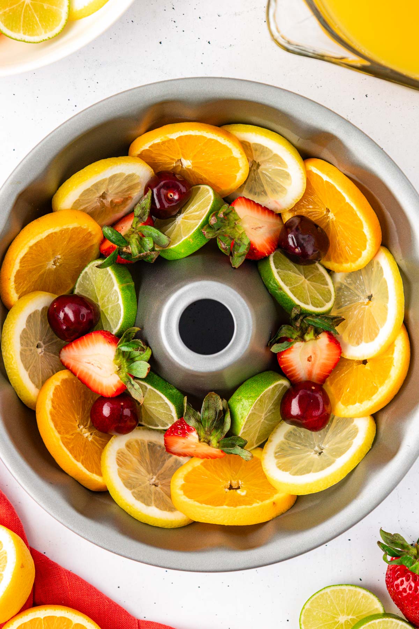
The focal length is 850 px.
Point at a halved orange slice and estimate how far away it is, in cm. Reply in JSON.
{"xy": [195, 154], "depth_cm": 44.6}
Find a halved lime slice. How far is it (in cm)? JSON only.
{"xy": [257, 407], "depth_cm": 44.7}
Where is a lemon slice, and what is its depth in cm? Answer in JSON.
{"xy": [316, 454], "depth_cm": 45.3}
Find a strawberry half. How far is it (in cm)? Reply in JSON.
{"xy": [108, 362], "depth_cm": 44.7}
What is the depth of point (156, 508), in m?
0.454
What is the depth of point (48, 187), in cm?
44.3
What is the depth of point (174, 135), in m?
0.437
